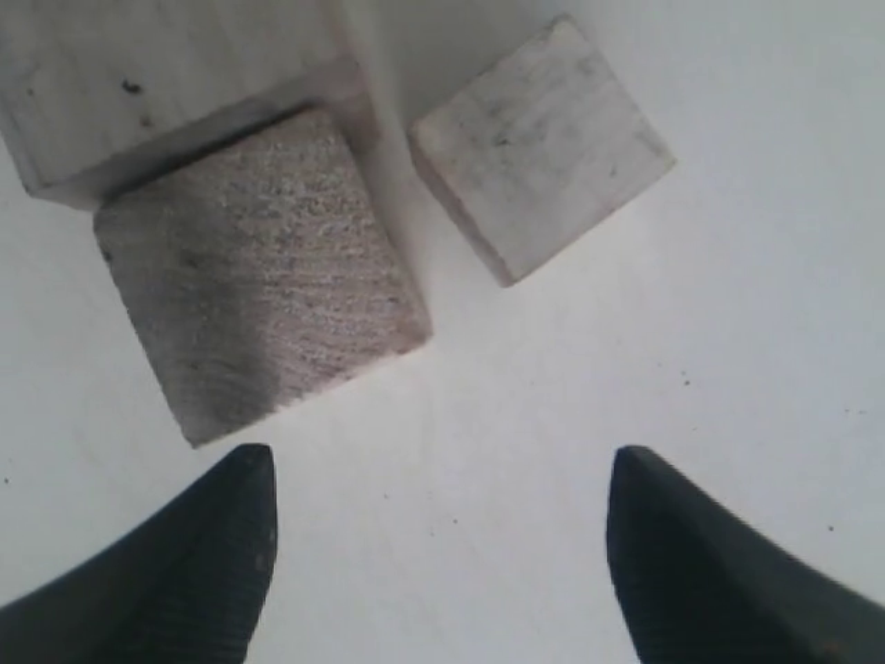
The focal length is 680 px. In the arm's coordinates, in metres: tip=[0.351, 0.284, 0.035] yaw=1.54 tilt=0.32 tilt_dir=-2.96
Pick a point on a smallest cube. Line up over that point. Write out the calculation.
Smallest cube: pixel (539, 145)
Where the gripper would land: (448, 423)
Gap right in the image ~ 0.017 m
Gap up in the image ~ 0.062 m
Image right, in the arm's axes = (cos(yaw), sin(yaw)) = (cos(1.54), sin(1.54)) = (0.031, 1.000)
Image up, in the arm's axes = (-sin(yaw), cos(yaw)) = (-1.000, 0.031)
Move = gap right * image right + gap up * image up = 0.017 * (0.031, 1.000) + 0.062 * (-1.000, 0.031) = (-0.061, 0.019) m
Goal = tip + move = (0.351, 0.284) + (-0.061, 0.019) = (0.290, 0.303) m
Length of the move = sqrt((-0.061)**2 + 0.019**2) = 0.064 m
Already lined up (within 0.02 m)? 0.064 >= 0.02, so no
